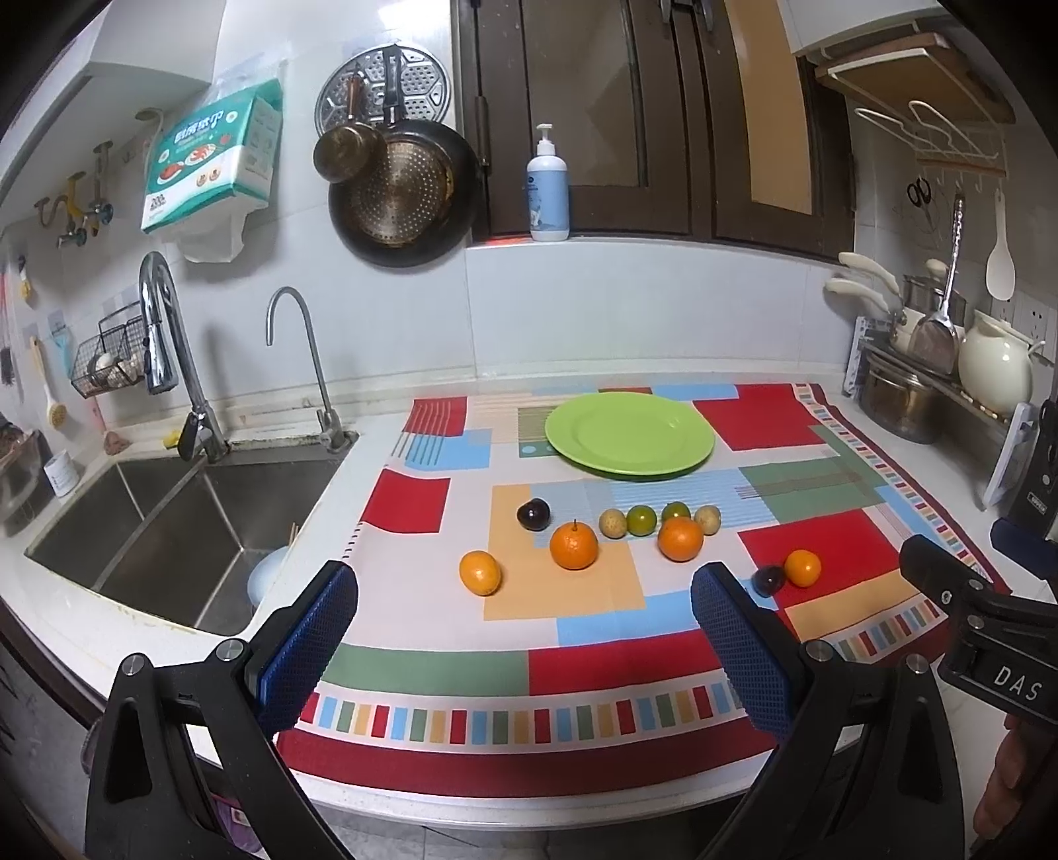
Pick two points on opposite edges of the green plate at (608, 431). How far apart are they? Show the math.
Physical size: about 21.8 cm
Opposite edges: (545, 426), (713, 440)
Size in the image = sqrt((713 - 545)^2 + (440 - 426)^2) = 169 px
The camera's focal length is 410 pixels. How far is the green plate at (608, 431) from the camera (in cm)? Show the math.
Distance = focal length * physical size / size in the image = 410 * 21.8 / 169 = 52.9 cm
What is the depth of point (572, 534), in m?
0.326
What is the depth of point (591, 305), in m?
0.580
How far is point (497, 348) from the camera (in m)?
0.613
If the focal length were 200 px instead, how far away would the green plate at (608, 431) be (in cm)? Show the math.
Distance = focal length * physical size / size in the image = 200 * 21.8 / 169 = 25.8 cm
